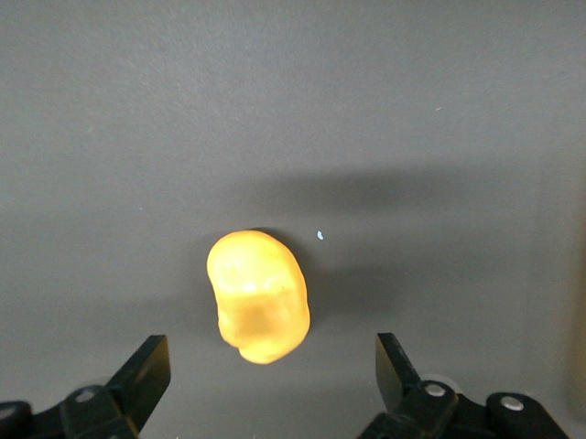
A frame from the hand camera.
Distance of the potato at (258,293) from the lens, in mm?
approx. 220 millimetres

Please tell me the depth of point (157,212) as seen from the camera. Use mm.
approx. 252 millimetres

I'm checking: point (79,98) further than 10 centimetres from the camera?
yes

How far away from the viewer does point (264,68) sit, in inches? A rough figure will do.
approx. 9 inches

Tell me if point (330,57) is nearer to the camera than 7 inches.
no

